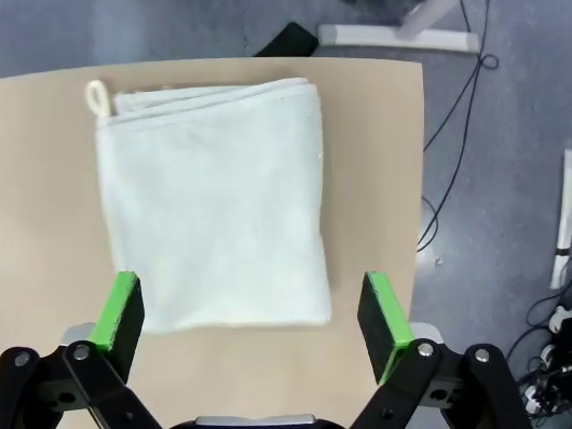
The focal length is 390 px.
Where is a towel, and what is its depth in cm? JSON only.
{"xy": [210, 170], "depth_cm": 28.6}
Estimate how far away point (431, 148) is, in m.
1.120
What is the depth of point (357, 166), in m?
0.295
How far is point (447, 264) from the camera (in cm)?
114.7
